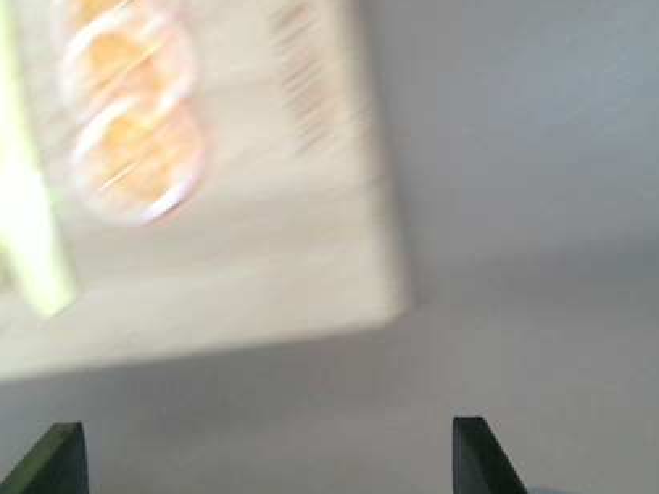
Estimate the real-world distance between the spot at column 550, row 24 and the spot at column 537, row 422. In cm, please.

18.7 cm.

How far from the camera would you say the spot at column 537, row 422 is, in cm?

30.7 cm.

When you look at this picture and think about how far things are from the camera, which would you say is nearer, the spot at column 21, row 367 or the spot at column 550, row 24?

The spot at column 550, row 24.

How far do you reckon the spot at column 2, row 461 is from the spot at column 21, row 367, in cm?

5.9 cm.

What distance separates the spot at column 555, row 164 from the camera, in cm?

28.8 cm.

